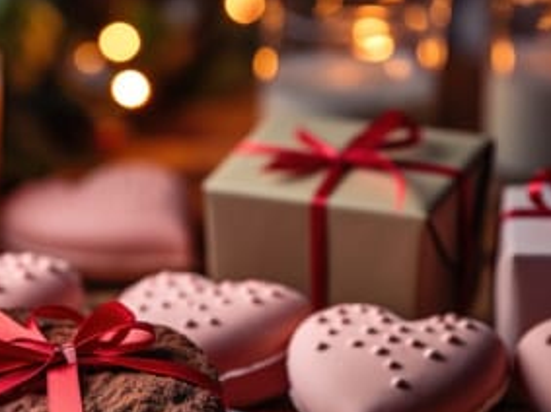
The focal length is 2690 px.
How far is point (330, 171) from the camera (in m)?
0.999
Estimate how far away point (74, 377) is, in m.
0.843
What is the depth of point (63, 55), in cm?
119.6
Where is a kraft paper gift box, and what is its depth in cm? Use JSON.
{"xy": [351, 212], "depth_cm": 97.4}
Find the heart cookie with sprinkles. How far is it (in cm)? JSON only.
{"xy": [392, 379], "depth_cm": 89.8}
